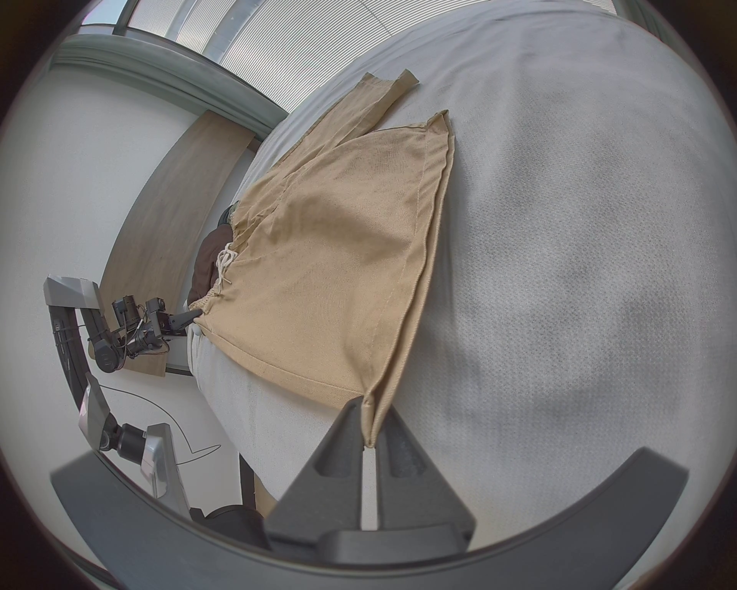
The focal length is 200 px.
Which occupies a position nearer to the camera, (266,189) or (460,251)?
(460,251)

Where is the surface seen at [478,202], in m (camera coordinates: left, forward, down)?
(-0.066, 0.103, -0.055)

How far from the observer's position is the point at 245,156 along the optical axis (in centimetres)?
99.1

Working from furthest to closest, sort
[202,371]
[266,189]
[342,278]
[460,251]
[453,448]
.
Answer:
[202,371], [266,189], [342,278], [460,251], [453,448]

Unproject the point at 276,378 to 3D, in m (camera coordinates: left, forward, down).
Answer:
(0.080, 0.157, 0.073)

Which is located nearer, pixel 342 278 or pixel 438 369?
pixel 438 369

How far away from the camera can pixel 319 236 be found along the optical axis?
172mm

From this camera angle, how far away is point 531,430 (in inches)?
2.37

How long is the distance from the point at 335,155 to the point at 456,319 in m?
0.19

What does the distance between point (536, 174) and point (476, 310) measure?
88mm

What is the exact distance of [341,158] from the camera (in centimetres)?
16.9

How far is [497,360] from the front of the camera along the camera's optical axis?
0.260ft

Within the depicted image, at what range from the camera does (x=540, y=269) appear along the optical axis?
7.5cm

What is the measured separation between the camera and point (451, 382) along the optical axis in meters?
0.09

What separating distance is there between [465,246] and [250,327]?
22.3 cm

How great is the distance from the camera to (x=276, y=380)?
15.7 centimetres

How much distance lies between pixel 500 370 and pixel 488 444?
0.04m

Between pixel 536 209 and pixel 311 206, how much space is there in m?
0.17

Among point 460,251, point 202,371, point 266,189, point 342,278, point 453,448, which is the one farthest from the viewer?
point 202,371

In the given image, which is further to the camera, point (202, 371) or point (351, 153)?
point (202, 371)

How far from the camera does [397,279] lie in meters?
0.11

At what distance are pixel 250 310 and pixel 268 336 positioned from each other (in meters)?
0.06

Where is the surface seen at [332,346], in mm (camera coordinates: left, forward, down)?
(25, 134, 35)
